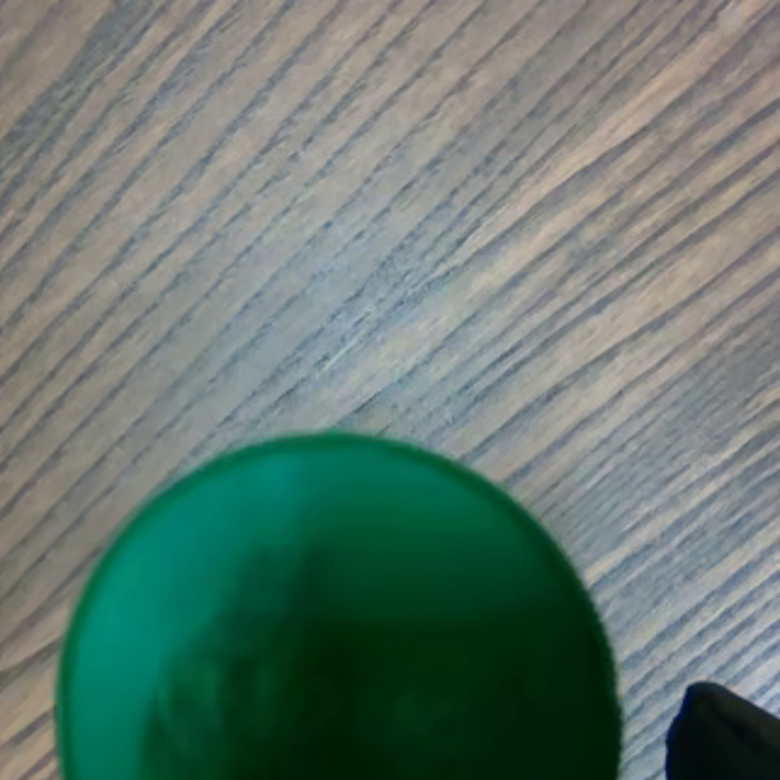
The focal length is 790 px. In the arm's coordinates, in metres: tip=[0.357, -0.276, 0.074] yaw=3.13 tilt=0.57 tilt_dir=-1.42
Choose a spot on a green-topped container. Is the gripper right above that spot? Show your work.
Green-topped container: pixel (338, 708)
Where the gripper would land: (309, 718)
Gap right in the image ≈ 0.004 m
Gap up in the image ≈ 0.003 m
Image right, in the arm's axes = (cos(yaw), sin(yaw)) = (cos(3.13), sin(3.13)) = (-1.000, 0.012)
Image up, in the arm's axes = (-sin(yaw), cos(yaw)) = (-0.012, -1.000)
Move = gap right × image right + gap up × image up = 0.004 × (-1.000, 0.012) + 0.003 × (-0.012, -1.000) = (-0.004, -0.003) m
Target = tip + move = (0.357, -0.276) + (-0.004, -0.003) = (0.353, -0.279) m
Distance to move = √((-0.004)² + (-0.003)²) = 0.005 m
Lined up (within 0.02 m)? 0.005 < 0.02, so yes
